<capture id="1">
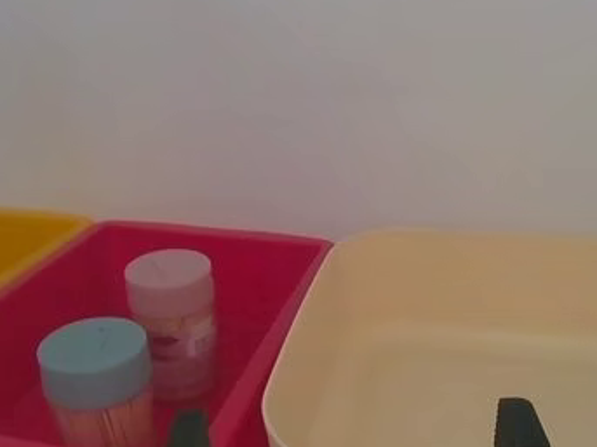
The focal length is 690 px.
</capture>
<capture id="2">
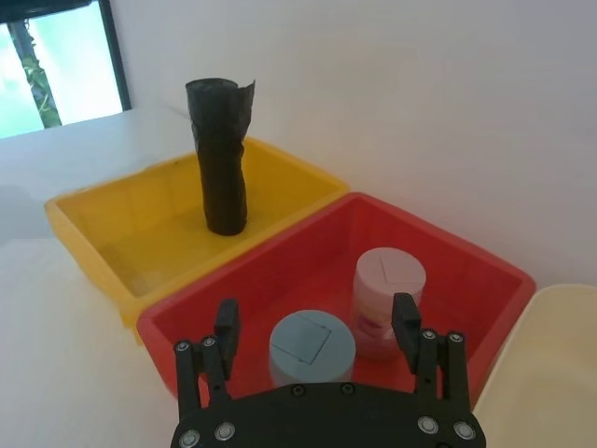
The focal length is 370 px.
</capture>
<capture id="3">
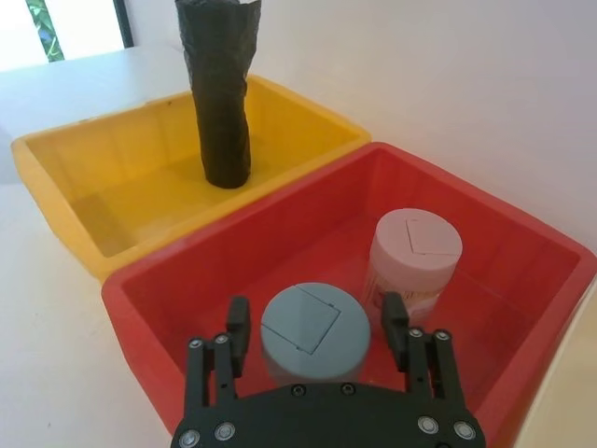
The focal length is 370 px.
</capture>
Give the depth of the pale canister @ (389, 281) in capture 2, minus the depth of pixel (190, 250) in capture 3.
38 millimeters.

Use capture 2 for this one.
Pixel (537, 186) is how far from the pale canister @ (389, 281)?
Roughly 175 millimeters.

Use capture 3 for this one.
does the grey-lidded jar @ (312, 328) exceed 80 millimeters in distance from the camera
Yes.

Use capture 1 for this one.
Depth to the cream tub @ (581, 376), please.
Roughly 420 millimeters.

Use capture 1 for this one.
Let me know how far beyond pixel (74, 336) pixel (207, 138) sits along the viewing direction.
Roughly 211 millimeters.

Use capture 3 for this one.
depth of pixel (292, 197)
Roughly 258 millimeters.

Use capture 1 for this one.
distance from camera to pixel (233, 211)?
Roughly 548 millimeters.

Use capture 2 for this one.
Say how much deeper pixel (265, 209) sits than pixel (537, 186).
Roughly 130 millimeters.

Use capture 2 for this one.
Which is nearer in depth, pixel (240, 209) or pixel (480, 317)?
Pixel (480, 317).

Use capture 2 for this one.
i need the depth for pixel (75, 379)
Roughly 271 millimeters.

